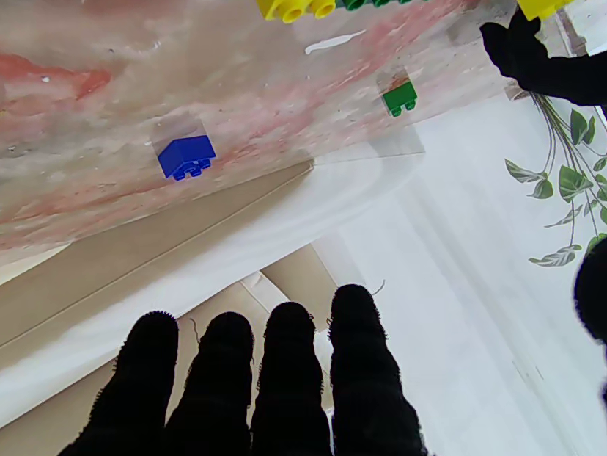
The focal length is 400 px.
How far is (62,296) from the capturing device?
454mm

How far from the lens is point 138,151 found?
0.288 metres

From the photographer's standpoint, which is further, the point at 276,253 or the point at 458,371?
the point at 458,371

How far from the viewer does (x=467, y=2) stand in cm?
28.4

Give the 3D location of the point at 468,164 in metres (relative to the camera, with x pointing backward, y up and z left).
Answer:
(-0.805, 0.125, -0.326)

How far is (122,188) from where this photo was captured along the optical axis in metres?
0.355

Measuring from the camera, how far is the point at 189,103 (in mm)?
248

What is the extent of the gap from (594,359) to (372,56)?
83.6 cm

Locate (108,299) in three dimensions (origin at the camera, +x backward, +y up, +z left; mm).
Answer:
(-469, -86, 234)

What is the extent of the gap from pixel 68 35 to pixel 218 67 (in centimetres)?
8.7

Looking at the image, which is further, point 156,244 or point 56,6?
point 156,244

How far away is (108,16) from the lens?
0.145 metres

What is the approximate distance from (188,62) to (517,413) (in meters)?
0.770

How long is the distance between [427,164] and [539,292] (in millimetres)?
341

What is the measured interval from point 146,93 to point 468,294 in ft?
2.163

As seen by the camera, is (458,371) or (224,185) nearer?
(224,185)

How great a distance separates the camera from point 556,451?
71.2 centimetres

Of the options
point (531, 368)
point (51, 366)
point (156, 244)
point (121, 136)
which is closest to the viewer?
point (121, 136)

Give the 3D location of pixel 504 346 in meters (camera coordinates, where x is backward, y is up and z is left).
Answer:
(-0.723, -0.211, -0.357)

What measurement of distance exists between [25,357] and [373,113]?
490mm

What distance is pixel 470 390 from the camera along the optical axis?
66.6 cm

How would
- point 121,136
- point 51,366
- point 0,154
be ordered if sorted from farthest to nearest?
point 51,366
point 121,136
point 0,154

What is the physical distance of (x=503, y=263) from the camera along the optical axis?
776 mm
